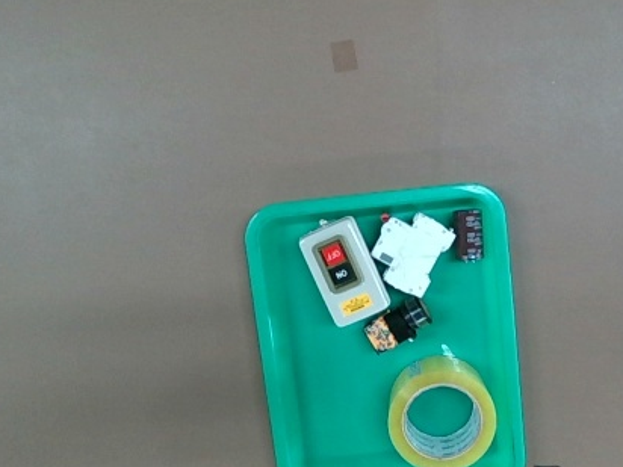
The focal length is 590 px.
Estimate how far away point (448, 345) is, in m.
0.63
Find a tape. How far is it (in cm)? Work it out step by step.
Pixel: (449, 452)
Edge pixels: (389, 414), (495, 414)
Size in the image = 495 - 389 = 106 px
Physical size ≈ 10.7 cm
Depth = focal length · physical size / size in the image = 590 · 10.7 / 106 = 59.6 cm
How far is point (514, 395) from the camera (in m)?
0.62
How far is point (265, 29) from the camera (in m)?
0.58
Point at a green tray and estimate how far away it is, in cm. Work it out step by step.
Pixel: (328, 381)
Edge pixels: (261, 361), (514, 333)
Size in the image = √((514 - 261)² + (361 - 333)²) = 255 px
Physical size ≈ 26.6 cm
Depth = focal length · physical size / size in the image = 590 · 26.6 / 255 = 61.5 cm
